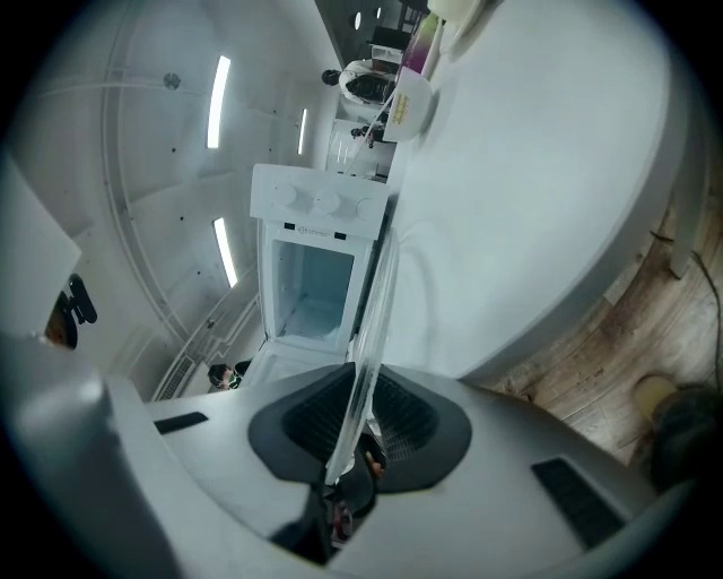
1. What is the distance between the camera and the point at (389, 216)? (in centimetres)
30.9 centimeters
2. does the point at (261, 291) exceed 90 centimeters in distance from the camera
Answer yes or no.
no
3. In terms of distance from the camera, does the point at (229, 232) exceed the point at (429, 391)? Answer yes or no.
yes
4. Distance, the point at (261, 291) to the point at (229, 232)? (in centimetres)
402.0 centimeters
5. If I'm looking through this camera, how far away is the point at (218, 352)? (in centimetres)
243.8 centimeters
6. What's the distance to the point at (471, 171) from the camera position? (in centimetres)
7.8 centimeters
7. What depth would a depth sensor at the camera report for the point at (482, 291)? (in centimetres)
6.3 centimeters
